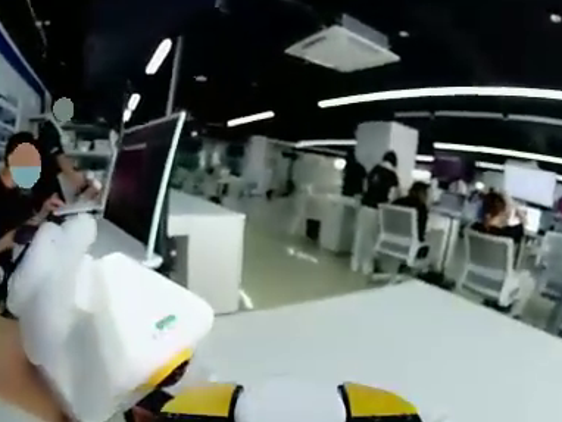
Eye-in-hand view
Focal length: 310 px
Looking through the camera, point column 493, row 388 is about 38 cm away.
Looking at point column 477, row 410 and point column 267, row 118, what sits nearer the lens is point column 477, row 410.
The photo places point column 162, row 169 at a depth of 47 cm.
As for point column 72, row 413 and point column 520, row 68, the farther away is point column 520, row 68.
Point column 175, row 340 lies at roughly 10 cm from the camera.
